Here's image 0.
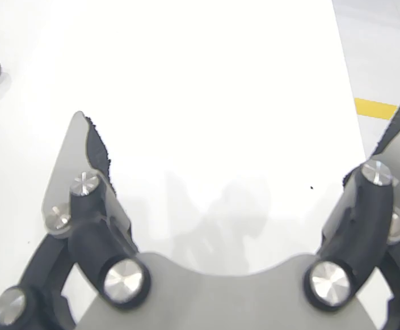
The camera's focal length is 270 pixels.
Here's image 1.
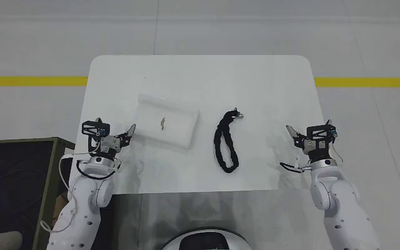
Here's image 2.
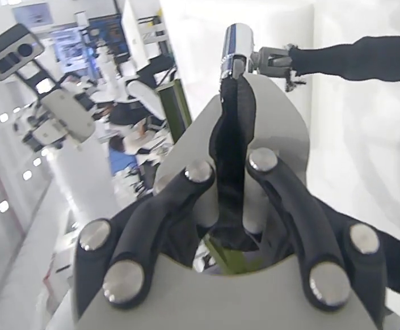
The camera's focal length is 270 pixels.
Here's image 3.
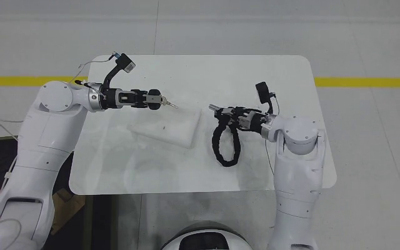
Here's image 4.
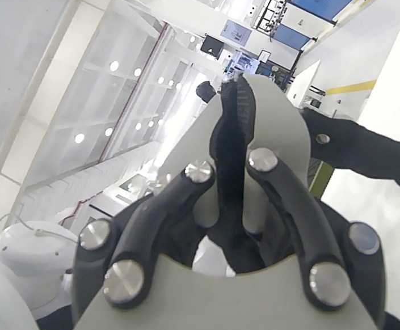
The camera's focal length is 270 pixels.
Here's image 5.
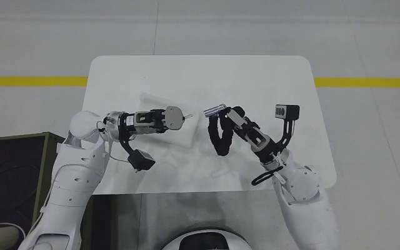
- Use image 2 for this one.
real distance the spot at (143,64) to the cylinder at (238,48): 2.340 metres
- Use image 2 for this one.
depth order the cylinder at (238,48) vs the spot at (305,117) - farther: the spot at (305,117)
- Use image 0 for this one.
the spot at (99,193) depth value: 0.087 metres
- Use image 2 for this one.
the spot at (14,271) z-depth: 6.080 metres
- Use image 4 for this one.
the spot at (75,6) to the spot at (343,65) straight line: 3.974 metres
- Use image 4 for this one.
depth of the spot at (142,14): 5.243 metres
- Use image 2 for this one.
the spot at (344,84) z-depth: 0.209 metres
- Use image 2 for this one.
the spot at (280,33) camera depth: 0.202 metres
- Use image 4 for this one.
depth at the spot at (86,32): 3.982 metres
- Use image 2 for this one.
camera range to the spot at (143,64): 2.270 metres
